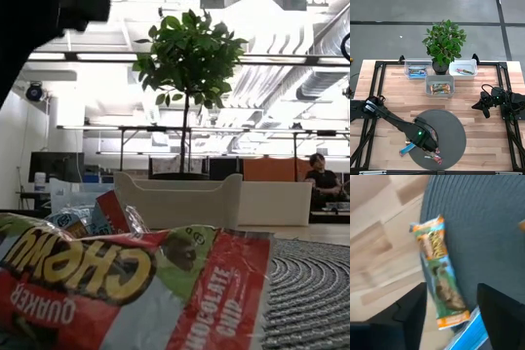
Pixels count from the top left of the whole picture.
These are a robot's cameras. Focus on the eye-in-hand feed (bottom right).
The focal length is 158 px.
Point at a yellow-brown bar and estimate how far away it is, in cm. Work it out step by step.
Position in the image: (439, 274)
Edge pixels: (426, 222), (456, 324)
Apparent span = √((456 - 426)² + (324 - 222)²) = 106 px
Physical span ≈ 13.4 cm
Distance = focal length × physical span / apparent span = 158 × 13.4 / 106 = 20.0 cm
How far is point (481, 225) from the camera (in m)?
0.188
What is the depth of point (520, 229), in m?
0.177
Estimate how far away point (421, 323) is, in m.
0.089
